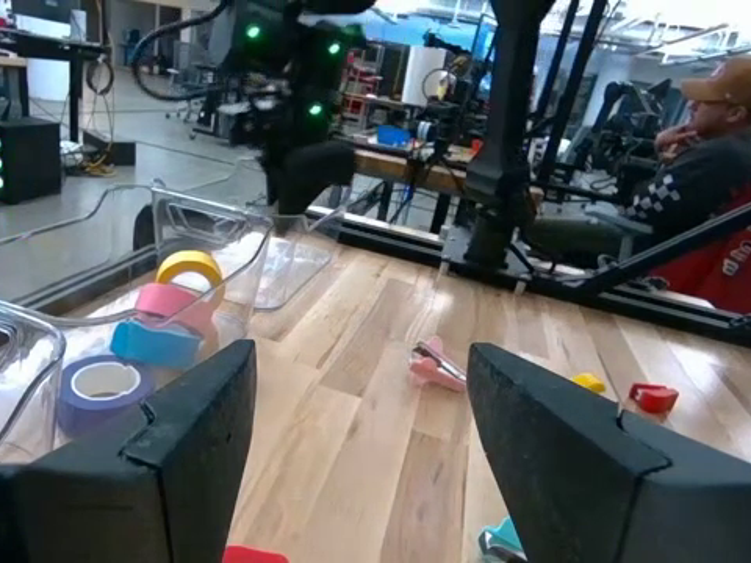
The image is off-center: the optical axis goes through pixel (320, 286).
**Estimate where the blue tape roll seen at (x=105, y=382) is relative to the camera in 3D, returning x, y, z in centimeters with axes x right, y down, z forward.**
-14.2, 6.4, 33.5

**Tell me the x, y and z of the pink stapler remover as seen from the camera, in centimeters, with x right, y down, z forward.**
10.4, 7.5, 45.5

